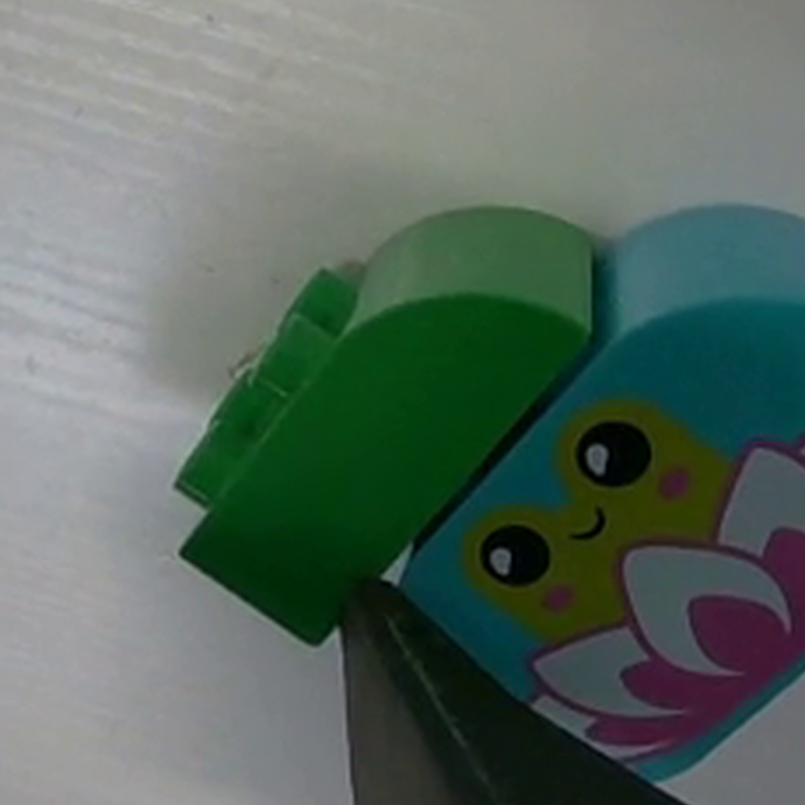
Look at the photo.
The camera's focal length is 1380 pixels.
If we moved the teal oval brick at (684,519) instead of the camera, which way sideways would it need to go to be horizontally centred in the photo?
Left
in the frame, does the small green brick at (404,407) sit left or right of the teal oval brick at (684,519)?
Left
